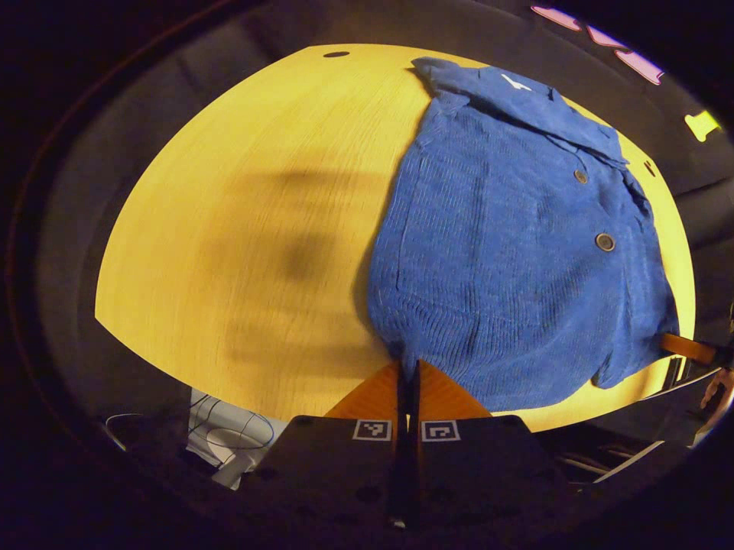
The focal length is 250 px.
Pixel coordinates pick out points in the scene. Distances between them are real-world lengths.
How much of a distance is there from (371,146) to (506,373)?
259 millimetres

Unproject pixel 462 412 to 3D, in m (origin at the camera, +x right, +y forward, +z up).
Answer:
(0.037, 0.081, -0.066)

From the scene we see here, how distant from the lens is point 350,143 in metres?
0.209

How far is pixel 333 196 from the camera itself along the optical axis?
0.645 ft

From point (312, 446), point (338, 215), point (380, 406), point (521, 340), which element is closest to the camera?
point (312, 446)

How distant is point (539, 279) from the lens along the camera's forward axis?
0.169m

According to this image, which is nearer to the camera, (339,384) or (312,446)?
(312,446)

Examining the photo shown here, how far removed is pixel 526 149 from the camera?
0.203 meters

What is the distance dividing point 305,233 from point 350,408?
0.485ft

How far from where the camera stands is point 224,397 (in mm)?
166

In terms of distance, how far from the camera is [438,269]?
175 millimetres

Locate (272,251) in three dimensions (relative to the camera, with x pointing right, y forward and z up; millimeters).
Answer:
(-77, 188, 21)

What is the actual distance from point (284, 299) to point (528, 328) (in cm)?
19.1

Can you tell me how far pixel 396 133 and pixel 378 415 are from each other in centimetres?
26.5

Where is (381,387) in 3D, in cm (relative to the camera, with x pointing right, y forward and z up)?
(0.6, 11.2, -6.5)

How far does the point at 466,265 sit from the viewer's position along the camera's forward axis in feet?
0.574

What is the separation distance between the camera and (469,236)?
0.180m

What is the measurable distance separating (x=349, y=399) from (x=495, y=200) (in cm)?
20.6

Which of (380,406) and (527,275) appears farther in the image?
(527,275)

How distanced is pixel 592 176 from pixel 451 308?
0.967 ft

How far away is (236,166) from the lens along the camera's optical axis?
0.211m

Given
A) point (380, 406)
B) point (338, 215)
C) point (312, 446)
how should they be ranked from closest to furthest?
point (312, 446)
point (380, 406)
point (338, 215)

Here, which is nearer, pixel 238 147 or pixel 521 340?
pixel 521 340
